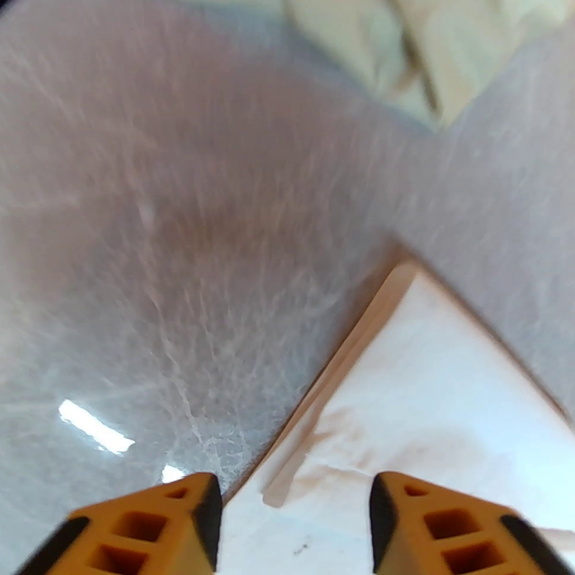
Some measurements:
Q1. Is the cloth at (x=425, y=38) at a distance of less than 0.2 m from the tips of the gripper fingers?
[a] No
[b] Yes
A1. [b] Yes

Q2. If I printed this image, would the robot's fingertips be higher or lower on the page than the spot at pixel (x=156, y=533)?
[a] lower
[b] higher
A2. [b] higher

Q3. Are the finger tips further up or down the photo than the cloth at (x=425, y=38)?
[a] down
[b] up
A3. [a] down

